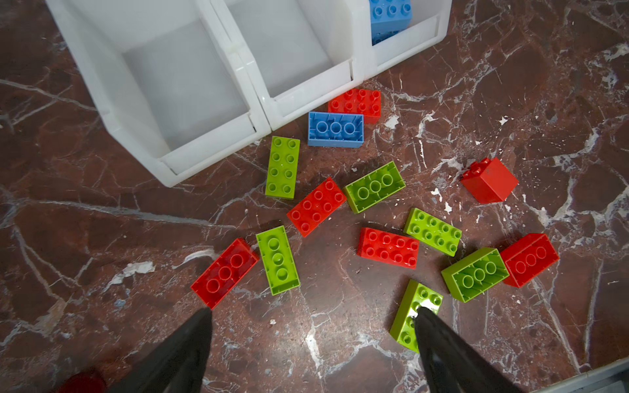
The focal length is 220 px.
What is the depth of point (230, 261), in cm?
22.8
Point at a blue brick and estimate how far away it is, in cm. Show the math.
Location: (335, 130)
Edges: (308, 128), (363, 130)
Span in pixels = sqrt((363 - 308)^2 + (130 - 128)^2) = 55 px
True span ≈ 6.5 cm
Distance from the camera = focal length * true span / span in pixels = 220 * 6.5 / 55 = 26.0 cm
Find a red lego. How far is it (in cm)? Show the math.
Location: (226, 272)
Edges: (213, 261), (237, 283)
Span in pixels = sqrt((237 - 213)^2 + (283 - 261)^2) = 33 px
True span ≈ 3.2 cm
Distance from the camera = focal length * true span / span in pixels = 220 * 3.2 / 33 = 21.3 cm
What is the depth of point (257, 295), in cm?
24.7
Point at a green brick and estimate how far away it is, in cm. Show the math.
Location: (479, 271)
Edges: (449, 289), (502, 258)
Span in pixels = sqrt((502 - 449)^2 + (289 - 258)^2) = 61 px
True span ≈ 7.0 cm
Distance from the camera = focal length * true span / span in pixels = 220 * 7.0 / 61 = 25.2 cm
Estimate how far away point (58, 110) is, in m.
0.251
